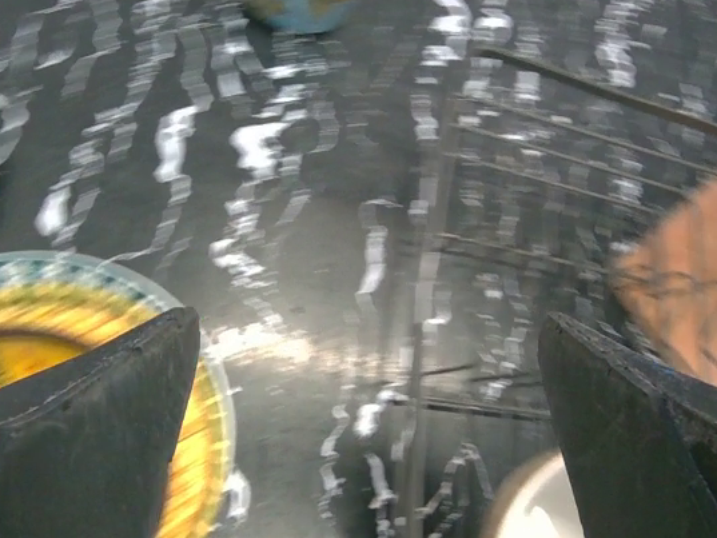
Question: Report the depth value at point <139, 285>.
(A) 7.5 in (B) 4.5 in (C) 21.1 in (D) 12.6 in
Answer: (D)

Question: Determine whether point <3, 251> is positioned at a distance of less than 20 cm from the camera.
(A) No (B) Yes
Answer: (A)

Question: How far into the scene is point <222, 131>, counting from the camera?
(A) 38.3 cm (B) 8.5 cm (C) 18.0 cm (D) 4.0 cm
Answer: (A)

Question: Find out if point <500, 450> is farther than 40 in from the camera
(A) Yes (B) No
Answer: (B)

